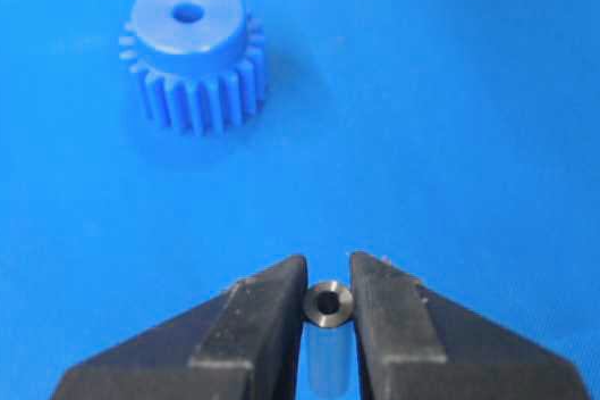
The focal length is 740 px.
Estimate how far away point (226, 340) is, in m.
0.10
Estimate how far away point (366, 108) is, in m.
0.34
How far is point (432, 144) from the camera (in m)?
0.33
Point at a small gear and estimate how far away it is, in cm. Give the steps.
Position in the image: (192, 43)
Edge pixels: (123, 60), (264, 51)
Size in the image = √((264 − 123)² + (60 − 51)²) = 141 px
Physical size ≈ 6.1 cm
Depth = focal length × physical size / size in the image = 740 × 6.1 / 141 = 32.0 cm
